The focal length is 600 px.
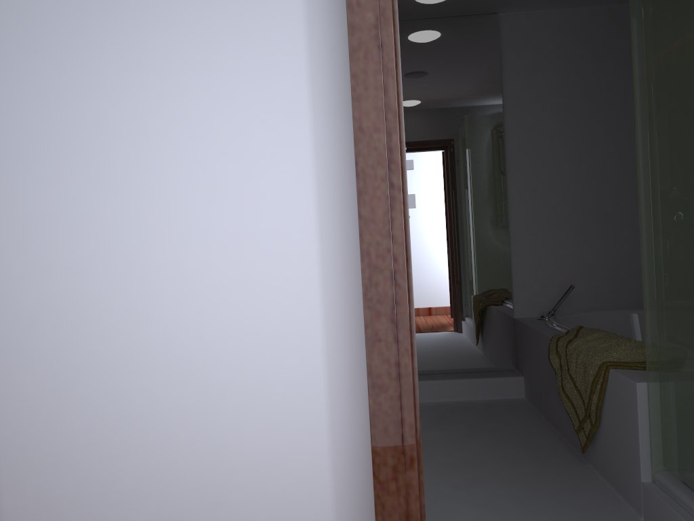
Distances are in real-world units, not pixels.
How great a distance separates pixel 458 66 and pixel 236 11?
9.23ft

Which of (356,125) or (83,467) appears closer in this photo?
(356,125)

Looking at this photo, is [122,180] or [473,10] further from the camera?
[473,10]

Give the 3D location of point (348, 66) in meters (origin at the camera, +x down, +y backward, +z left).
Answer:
(-0.36, -1.11, 0.00)

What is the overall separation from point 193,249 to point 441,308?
275 centimetres

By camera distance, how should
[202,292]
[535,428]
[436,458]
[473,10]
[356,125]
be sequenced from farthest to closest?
[473,10], [535,428], [436,458], [202,292], [356,125]

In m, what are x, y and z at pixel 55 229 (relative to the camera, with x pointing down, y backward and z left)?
(-0.06, -1.14, 0.55)

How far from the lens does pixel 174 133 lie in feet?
3.70

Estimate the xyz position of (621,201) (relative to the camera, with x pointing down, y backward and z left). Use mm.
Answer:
(-362, -3673, -1680)

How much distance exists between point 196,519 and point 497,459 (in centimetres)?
175

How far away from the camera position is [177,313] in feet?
3.73

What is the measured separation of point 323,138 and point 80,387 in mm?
662

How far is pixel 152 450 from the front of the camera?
115 cm

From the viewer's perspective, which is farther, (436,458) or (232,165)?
(436,458)

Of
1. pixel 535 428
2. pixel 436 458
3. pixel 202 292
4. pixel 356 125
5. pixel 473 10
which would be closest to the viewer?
pixel 356 125

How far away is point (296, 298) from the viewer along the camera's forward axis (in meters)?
1.12

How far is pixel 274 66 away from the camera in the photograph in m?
1.12

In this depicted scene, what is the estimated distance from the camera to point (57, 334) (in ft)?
3.77

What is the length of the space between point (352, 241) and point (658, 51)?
4.27 ft

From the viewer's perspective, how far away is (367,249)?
1062mm

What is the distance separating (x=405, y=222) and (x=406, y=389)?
0.30 meters

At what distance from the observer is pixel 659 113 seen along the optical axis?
182cm

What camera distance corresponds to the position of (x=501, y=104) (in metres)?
3.68
